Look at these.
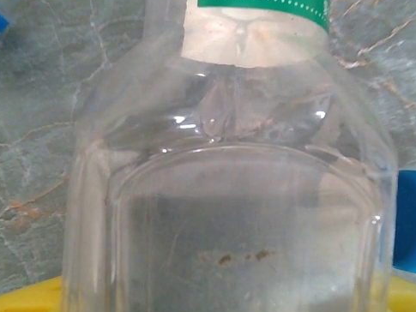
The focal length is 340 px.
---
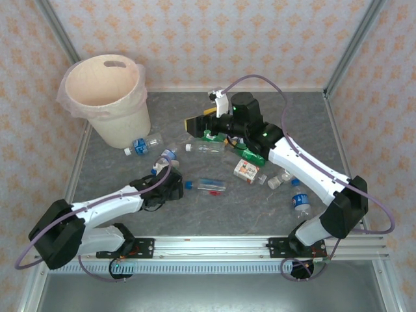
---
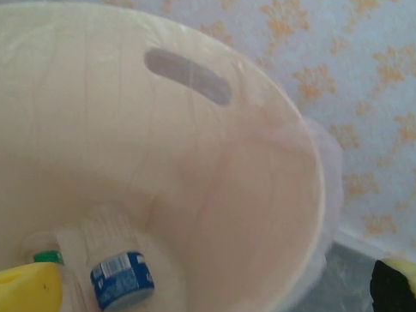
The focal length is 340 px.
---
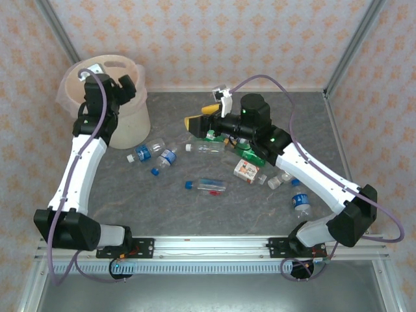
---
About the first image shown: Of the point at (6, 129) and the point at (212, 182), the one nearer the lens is the point at (212, 182).
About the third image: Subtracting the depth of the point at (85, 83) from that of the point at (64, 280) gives 0.079 m.
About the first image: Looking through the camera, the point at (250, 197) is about 0.067 m away.
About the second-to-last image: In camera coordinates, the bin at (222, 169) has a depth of 0.326 m.
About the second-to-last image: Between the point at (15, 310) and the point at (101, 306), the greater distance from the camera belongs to the point at (101, 306).
